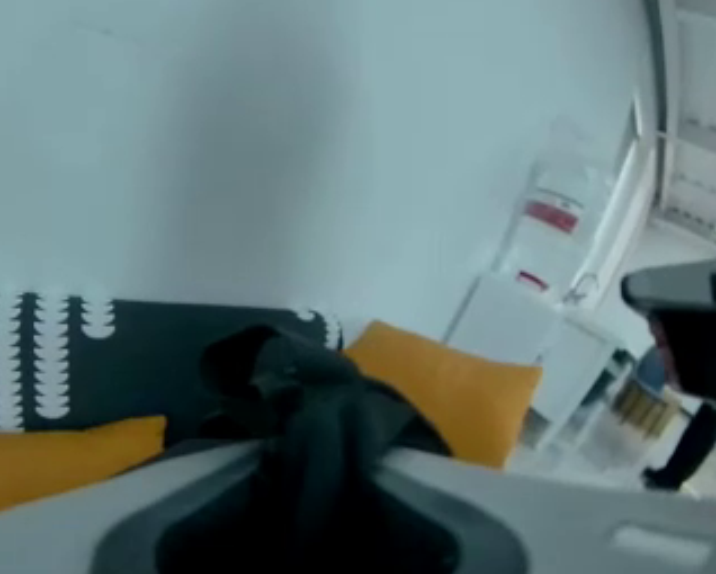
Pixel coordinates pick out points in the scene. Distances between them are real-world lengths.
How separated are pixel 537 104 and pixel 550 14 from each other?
333 mm

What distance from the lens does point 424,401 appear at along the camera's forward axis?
64.0 centimetres

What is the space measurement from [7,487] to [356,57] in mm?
950

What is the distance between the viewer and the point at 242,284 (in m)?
0.671

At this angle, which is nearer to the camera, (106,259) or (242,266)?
(106,259)

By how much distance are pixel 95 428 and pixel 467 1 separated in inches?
48.74

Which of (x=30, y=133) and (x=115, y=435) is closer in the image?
(x=30, y=133)

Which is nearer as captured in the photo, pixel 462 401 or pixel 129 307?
pixel 129 307

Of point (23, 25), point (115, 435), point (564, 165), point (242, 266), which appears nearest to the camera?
point (23, 25)

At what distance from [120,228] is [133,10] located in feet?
1.113

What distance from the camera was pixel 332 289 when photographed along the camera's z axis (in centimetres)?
85.5

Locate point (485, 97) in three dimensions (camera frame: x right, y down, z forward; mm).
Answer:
(386, -537, 915)

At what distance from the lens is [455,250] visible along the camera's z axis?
117.3 cm

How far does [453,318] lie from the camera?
4.646ft

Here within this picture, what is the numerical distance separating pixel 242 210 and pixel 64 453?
0.521 meters

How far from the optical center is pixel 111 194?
424mm

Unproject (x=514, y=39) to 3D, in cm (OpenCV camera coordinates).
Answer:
(51.2, -73.8, 89.4)

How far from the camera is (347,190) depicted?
737mm

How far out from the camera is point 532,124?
3.833 ft

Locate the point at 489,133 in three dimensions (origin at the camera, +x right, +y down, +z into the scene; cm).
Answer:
(42.0, -46.4, 100.4)

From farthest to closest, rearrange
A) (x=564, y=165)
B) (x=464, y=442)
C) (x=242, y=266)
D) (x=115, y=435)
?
(x=564, y=165) > (x=242, y=266) > (x=464, y=442) > (x=115, y=435)

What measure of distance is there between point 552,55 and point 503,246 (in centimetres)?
76.5

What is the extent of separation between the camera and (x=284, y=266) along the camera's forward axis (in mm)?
722
